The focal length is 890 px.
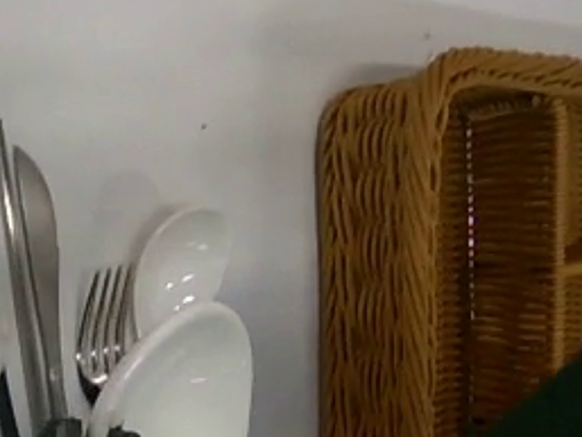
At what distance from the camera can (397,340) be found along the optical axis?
1.244 feet

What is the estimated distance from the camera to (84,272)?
1.032 ft

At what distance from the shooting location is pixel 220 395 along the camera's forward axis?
0.522ft

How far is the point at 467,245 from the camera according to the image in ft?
1.642

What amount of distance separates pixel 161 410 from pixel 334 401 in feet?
0.894

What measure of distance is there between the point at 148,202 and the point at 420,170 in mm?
108

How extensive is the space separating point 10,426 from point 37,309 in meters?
0.042

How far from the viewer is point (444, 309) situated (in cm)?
49.0

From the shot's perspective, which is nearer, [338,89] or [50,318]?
[50,318]

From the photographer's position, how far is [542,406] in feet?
0.570

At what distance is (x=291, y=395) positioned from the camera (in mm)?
404

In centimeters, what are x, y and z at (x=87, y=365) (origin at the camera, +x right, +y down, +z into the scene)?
(-7.3, 5.2, 31.2)

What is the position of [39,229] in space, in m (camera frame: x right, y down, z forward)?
(-0.086, 0.003, 0.299)

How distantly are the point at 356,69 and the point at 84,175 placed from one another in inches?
6.75

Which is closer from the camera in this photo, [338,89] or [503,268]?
[338,89]

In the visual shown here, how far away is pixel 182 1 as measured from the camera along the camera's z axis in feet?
1.165

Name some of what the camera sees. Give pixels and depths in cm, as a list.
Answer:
- knife (41,259): 29.9 cm
